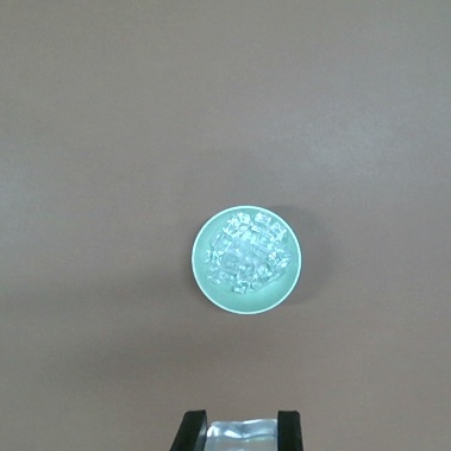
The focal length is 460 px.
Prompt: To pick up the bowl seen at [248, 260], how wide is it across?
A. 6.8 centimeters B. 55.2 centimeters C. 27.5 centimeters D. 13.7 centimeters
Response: D. 13.7 centimeters

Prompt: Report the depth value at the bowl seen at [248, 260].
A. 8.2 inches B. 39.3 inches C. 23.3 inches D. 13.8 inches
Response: C. 23.3 inches

